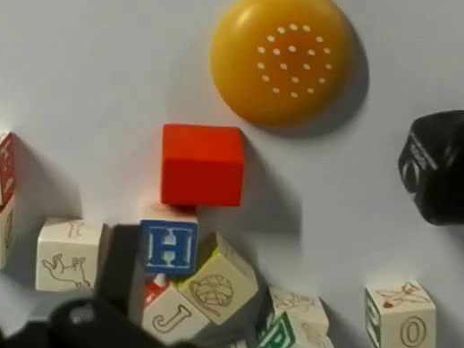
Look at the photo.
Which half of the photo, right or left, would you crop off to keep the black ball @ (462, 165)? Left.
From the camera's view, a person staring at the black ball @ (462, 165) hears 'look at the red block @ (204, 165)'. Which way do they turn, left or right? Left.
